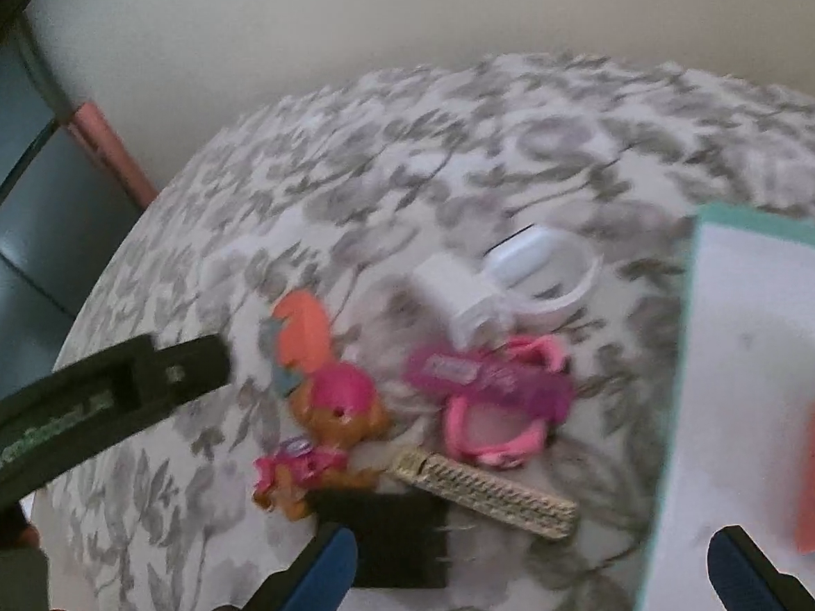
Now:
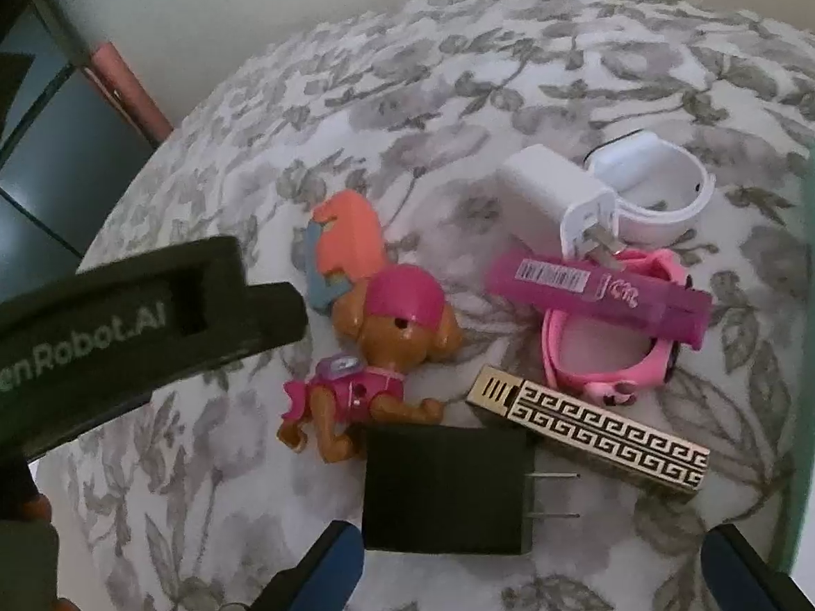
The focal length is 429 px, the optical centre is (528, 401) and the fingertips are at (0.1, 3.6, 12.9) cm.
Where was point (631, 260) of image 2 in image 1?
[519, 348]
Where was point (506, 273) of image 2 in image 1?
[416, 368]
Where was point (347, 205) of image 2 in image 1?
[300, 304]
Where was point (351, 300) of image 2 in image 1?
[302, 393]
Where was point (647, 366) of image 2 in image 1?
[525, 439]
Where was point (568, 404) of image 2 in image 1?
[464, 472]
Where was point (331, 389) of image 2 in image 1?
[290, 465]
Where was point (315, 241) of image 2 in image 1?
[275, 335]
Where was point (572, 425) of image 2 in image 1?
[466, 489]
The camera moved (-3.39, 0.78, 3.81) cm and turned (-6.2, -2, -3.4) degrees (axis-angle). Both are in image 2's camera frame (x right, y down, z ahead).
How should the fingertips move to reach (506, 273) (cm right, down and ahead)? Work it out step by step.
Match in image 1: (416, 368)
Lens distortion: small
Corrected for the turn = (416, 368) rotated by (6.2, 2, 3.4) degrees = (434, 315)
Parallax in x = 434 − 506 = -72 px
Pixels from centre = 434 − 528 = -94 px
Depth = (focal length × move right − pixels from centre × move ahead) / parallax = (429 × (-3.39) − (-94) × 3.81) / (-72) = (-1454.31 − (-358.14)) / (-72) = -1096.17 / (-72) = 15.2 cm
Right of the camera ≈ -0.8 cm
Down from the camera ≈ -4.7 cm
Offset = (right, down, depth) − fingertips = (-0.8, -4.7, 15.2) − (0.1, 3.6, 12.9) = (-0.9, -8.3, 2.3) cm
Between the fingers? no
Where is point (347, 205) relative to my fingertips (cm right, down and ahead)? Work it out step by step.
Match in image 1: (300, 304)
Lens distortion: too large to triangulate
Estimated depth ≈ 18.2 cm
Right of the camera ≈ -8.9 cm
Down from the camera ≈ -9.7 cm
Offset = (right, down, depth) − fingertips = (-8.9, -9.7, 18.2) − (0.1, 3.6, 12.9) = (-9.0, -13.3, 5.3) cm
Between the fingers? no
